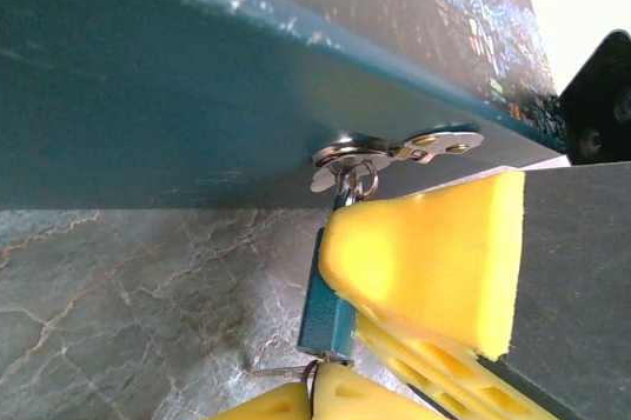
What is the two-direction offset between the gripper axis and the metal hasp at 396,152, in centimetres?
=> 1.7 cm to the right and 4.3 cm up, then it's aligned.
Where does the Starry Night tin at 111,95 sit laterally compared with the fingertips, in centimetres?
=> That's 2.4 cm to the left.
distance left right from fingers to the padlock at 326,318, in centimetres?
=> 0.3 cm to the right, more or less.
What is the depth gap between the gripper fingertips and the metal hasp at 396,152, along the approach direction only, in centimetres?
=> Approximately 2.5 cm.
